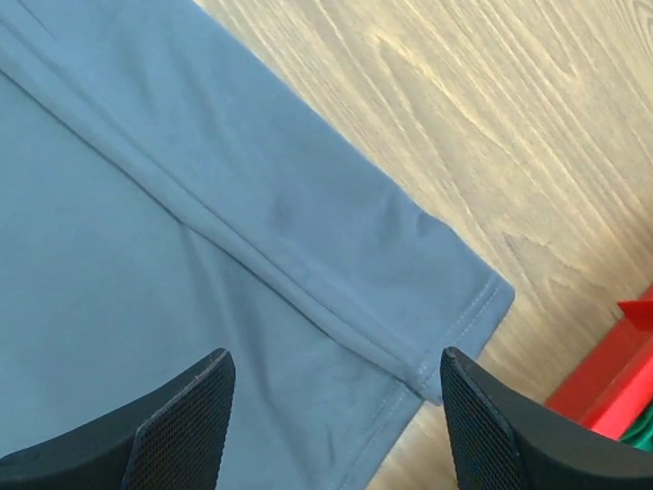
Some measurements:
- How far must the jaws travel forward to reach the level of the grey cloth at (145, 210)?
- 4.6 inches from the fingertips.
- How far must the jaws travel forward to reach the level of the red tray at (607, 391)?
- 1.5 inches from the fingertips.
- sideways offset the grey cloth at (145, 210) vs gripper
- From here, 3.9 inches to the left.
